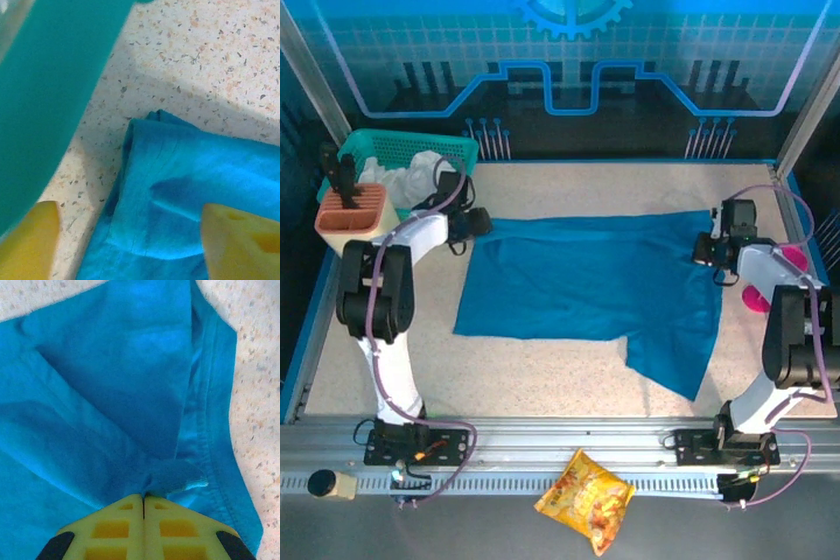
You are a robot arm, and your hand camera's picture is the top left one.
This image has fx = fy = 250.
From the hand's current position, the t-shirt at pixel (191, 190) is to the right.
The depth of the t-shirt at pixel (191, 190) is 11.3 centimetres.
